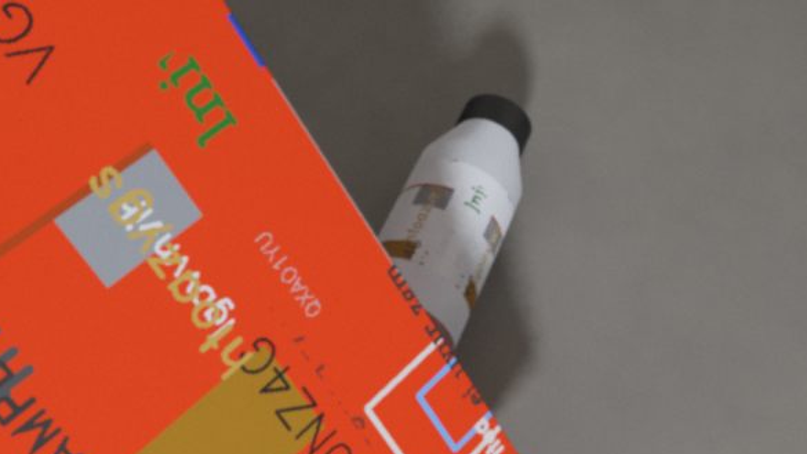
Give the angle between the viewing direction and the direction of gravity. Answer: 37 degrees
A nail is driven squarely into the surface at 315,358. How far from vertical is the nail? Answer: 49 degrees
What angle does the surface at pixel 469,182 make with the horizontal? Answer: 17 degrees
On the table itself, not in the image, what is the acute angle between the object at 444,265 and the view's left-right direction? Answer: 67 degrees
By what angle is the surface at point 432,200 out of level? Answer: 9 degrees
